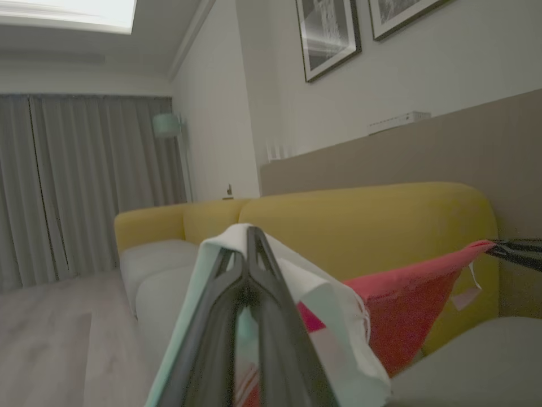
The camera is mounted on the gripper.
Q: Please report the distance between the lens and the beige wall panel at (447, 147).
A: 0.944 m or so.
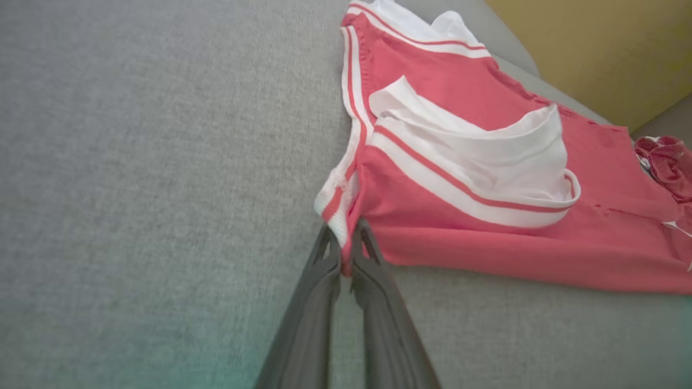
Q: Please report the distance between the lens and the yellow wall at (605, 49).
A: 0.582 m or so.
